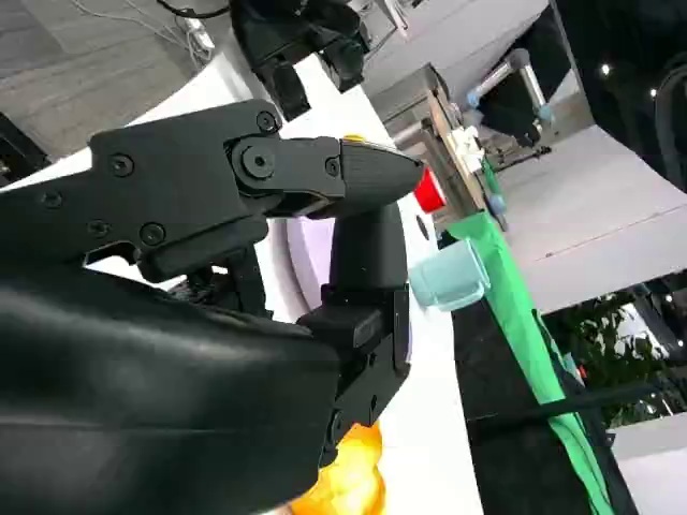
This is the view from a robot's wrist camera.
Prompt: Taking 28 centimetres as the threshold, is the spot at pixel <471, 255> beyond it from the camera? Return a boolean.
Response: True

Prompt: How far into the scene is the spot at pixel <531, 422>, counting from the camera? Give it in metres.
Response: 0.765 metres.

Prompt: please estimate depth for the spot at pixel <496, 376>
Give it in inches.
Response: 34.7 inches.

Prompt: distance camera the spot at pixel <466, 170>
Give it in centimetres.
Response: 207.9 centimetres.

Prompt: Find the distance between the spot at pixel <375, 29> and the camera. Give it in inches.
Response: 96.5 inches.

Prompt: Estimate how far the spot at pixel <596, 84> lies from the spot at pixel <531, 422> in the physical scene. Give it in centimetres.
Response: 379.0 centimetres.

